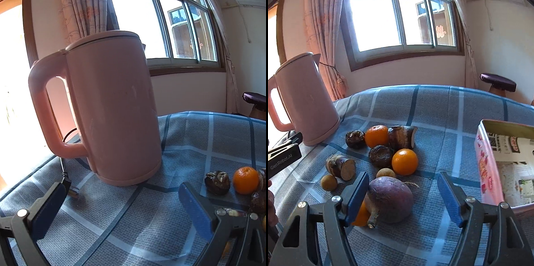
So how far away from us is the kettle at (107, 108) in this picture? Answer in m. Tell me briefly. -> The kettle at (107, 108) sits 0.168 metres from the camera.
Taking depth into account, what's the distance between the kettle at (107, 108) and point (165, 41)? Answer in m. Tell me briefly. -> The segment joining the kettle at (107, 108) and point (165, 41) has a length of 1.321 metres.
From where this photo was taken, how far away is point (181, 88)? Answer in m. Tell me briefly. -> The camera is separated from point (181, 88) by 1.265 metres.
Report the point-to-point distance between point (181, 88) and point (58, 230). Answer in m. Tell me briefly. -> The estimated distance from point (58, 230) to point (181, 88) is 1.403 metres.
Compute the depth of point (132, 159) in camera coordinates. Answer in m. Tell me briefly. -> Point (132, 159) is at a depth of 0.202 metres.
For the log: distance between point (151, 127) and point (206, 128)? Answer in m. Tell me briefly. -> The Euclidean distance from point (151, 127) to point (206, 128) measures 0.135 metres.
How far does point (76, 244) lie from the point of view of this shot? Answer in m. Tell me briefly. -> The range from the camera to point (76, 244) is 0.120 metres.
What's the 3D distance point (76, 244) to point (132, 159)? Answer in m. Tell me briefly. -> The estimated distance from point (132, 159) to point (76, 244) is 0.147 metres.
